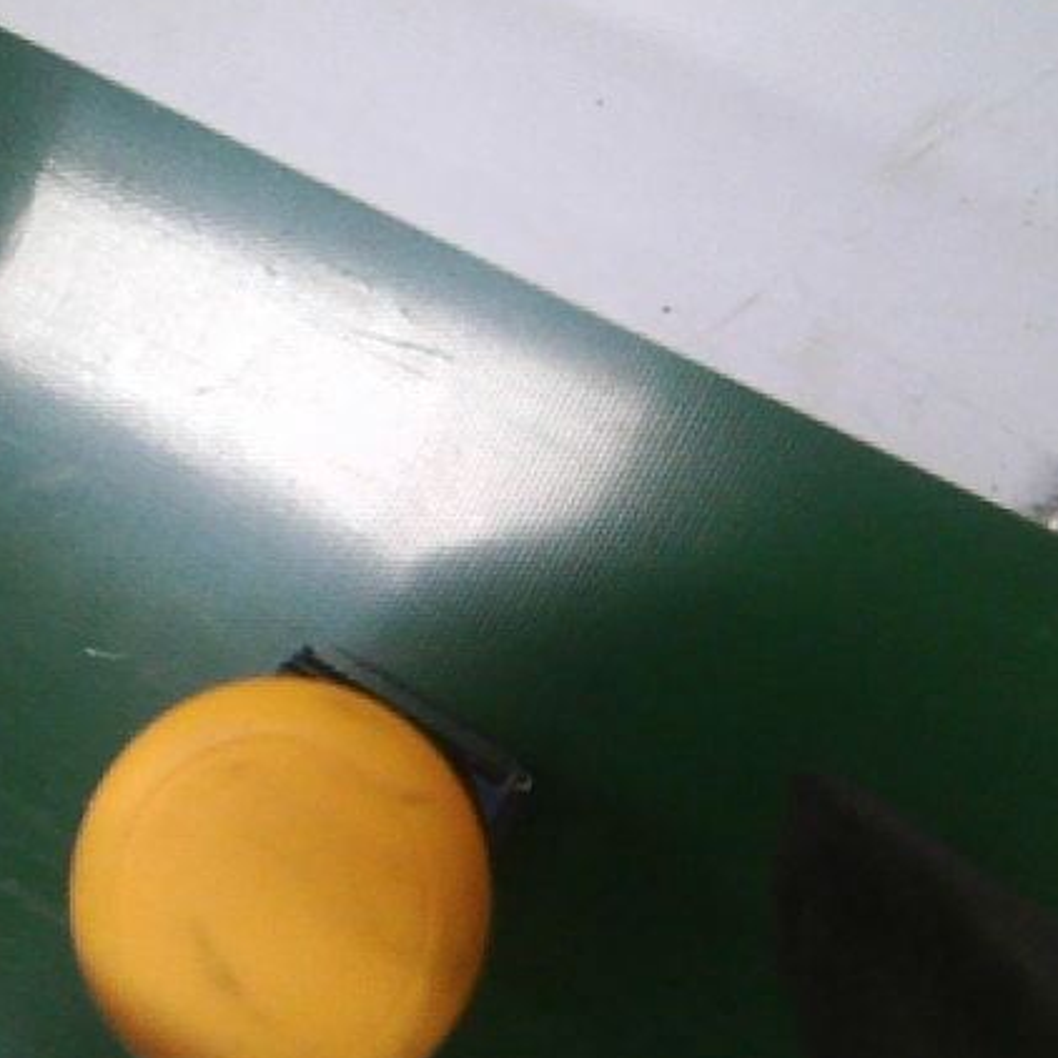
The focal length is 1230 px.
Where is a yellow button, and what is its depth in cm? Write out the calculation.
Position in the image: (279, 873)
Edges: (71, 898), (487, 898)
Size in pixels = 487 - 71 = 416 px
True size ≈ 3.9 cm
Depth = focal length × true size / size in pixels = 1230 × 3.9 / 416 = 11.5 cm
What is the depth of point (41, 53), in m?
0.197
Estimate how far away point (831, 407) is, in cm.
24.6
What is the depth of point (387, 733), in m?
0.117
